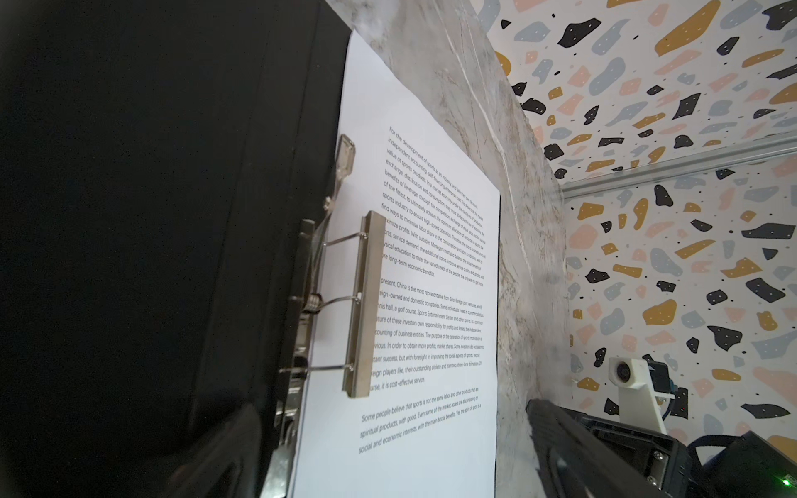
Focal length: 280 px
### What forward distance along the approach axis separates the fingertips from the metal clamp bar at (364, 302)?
1.2 in

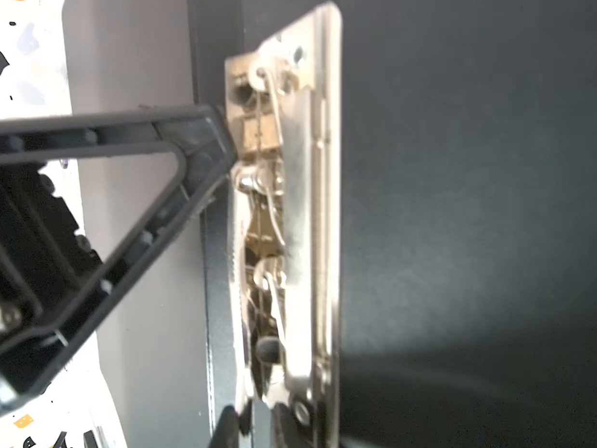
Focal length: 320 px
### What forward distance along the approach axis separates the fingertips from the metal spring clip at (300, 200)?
0.5 in

